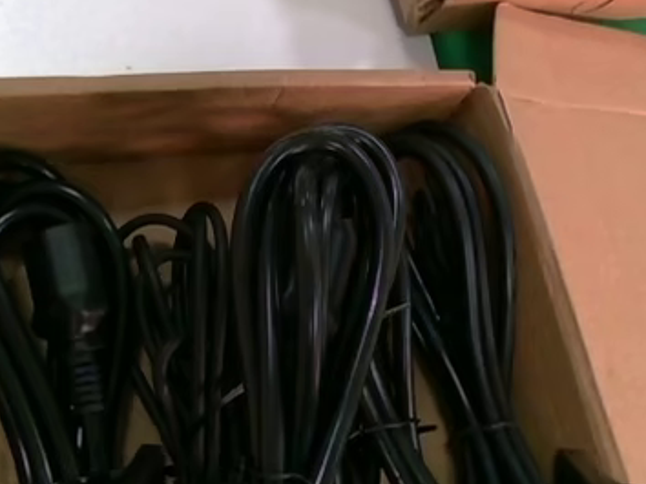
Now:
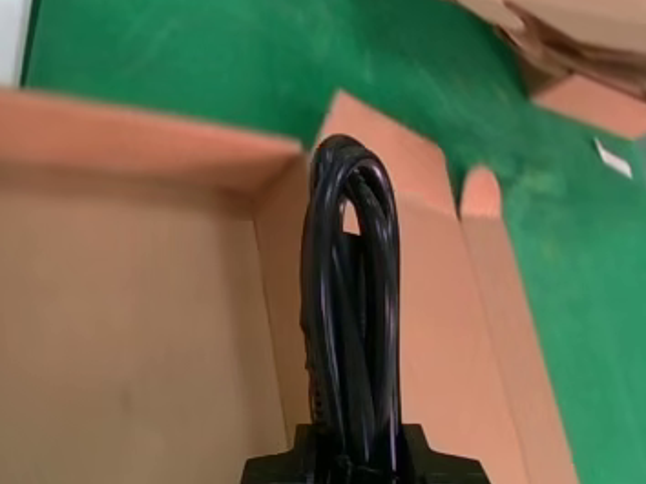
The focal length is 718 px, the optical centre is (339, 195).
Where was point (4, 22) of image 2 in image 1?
out of view
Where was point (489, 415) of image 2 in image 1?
out of view
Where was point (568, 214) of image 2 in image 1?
out of view
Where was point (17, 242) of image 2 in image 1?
out of view
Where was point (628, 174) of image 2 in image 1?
out of view
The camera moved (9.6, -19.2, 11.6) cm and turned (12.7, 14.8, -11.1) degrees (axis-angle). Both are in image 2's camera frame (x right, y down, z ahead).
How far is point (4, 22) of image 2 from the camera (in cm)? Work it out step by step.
Match in image 1: out of view, so can't triangulate
Depth ≈ 37.7 cm
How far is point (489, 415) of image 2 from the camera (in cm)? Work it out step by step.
Match in image 1: out of view, so can't triangulate
Depth ≈ 44.0 cm
